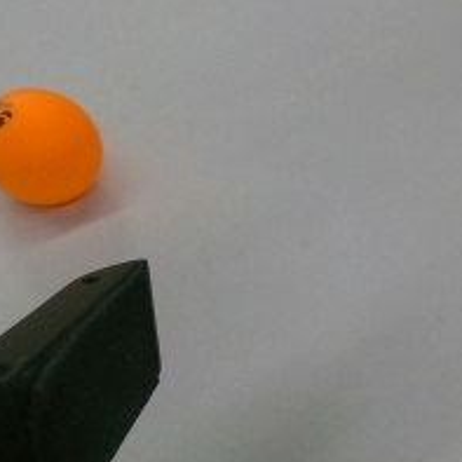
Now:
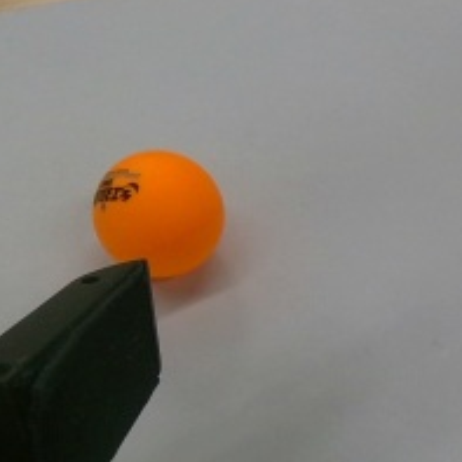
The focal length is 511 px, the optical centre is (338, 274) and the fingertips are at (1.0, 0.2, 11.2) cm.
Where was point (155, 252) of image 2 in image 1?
[38, 180]
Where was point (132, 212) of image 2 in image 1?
[9, 139]
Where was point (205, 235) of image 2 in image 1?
[85, 166]
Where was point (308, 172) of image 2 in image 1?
[188, 118]
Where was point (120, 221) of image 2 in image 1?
[0, 150]
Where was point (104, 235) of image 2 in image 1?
out of view
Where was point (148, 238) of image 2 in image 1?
[30, 167]
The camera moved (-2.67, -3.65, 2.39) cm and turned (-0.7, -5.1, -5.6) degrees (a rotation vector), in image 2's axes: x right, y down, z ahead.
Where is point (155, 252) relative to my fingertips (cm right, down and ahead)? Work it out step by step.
Match in image 1: (38, 180)
Lens distortion: small
With the camera's turn undone = (38, 180) rotated by (0.7, 5.1, 5.6) degrees = (106, 152)
Disparity in y = 152 - 252 = -100 px
Pixels from centre = 152 - 274 = -122 px
Depth = (focal length * move down - pixels from centre * move ahead) / disparity = (511 * (-3.65) - (-122) * 2.39) / (-100) = (-1865.15 - (-291.58)) / (-100) = -1573.57 / (-100) = 15.7 cm
Right of the camera = (x - centre x) * depth / focal length = (155 - 338) * 15.7 / 511 = -5.6 cm
Down from the camera = (y - centre y) * depth / focal length = (252 - 274) * 15.7 / 511 = -0.7 cm
From the fingertips = (right, down, depth) - fingertips = (-5.6, -0.7, 15.7) - (1.0, 0.2, 11.2) = (-6.6, -0.9, 4.5) cm
Is that point where the fingertips would close? no
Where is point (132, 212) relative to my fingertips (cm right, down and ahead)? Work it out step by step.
Match in image 1: (9, 139)
Lens distortion: small
With the camera's turn undone = (9, 139) rotated by (0.7, 5.1, 5.6) degrees = (83, 111)
Disparity in y = 111 - 212 = -101 px
Pixels from centre = 111 - 274 = -163 px
Depth = (focal length * move down - pixels from centre * move ahead) / disparity = (511 * (-3.65) - (-163) * 2.39) / (-101) = (-1865.15 - (-389.57)) / (-101) = -1475.58 / (-101) = 14.6 cm
Right of the camera = (x - centre x) * depth / focal length = (132 - 338) * 14.6 / 511 = -5.9 cm
Down from the camera = (y - centre y) * depth / focal length = (212 - 274) * 14.6 / 511 = -1.8 cm
From the fingertips = (right, down, depth) - fingertips = (-5.9, -1.8, 14.6) - (1.0, 0.2, 11.2) = (-6.9, -2.0, 3.4) cm
Is that point where the fingertips would close? no
